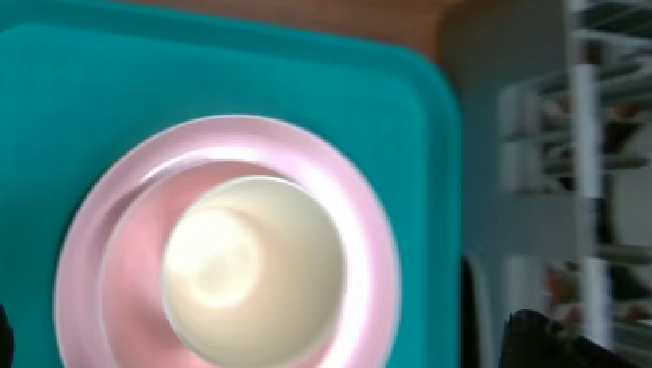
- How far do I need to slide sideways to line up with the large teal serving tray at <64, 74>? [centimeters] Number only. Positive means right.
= -10.6
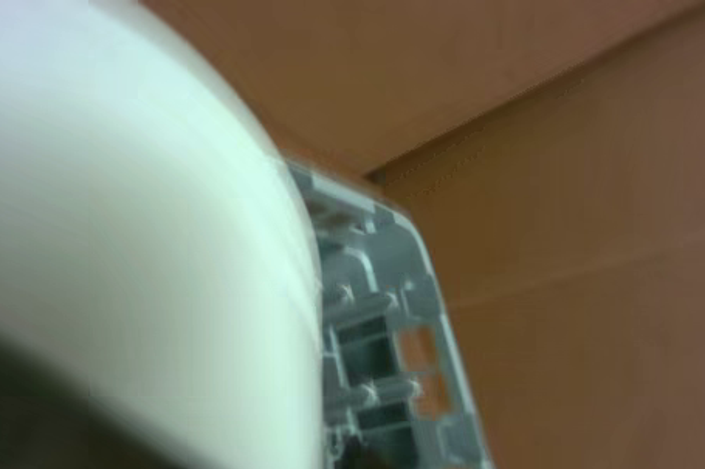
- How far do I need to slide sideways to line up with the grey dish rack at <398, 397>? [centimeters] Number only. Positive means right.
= 7.1
